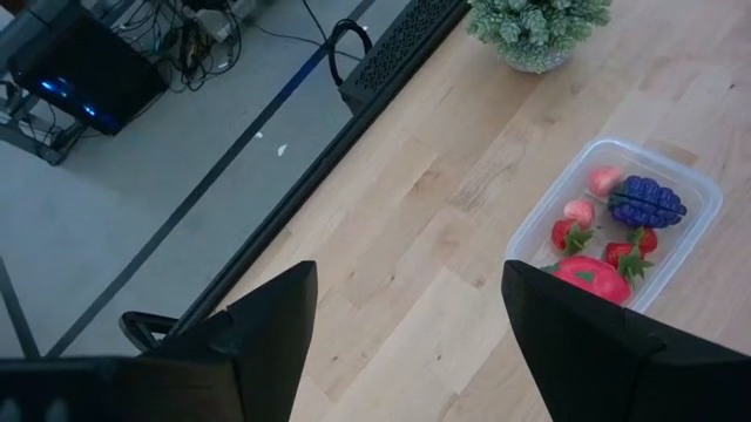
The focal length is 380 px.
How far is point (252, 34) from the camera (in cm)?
207.8
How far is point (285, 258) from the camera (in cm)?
49.8
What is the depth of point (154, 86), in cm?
217.2
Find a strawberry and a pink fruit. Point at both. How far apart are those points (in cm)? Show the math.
Strawberry: pixel (569, 238), depth ~ 36.8 cm
Pink fruit: pixel (580, 209), depth ~ 38.2 cm
Gap in the image plane ~ 3.4 cm
Depth gap = 38.2 - 36.8 = 1.4 cm
Straight-line distance = sqrt(gap in the image plane**2 + depth gap**2) = sqrt(3.4**2 + 1.4**2) = 3.7 cm
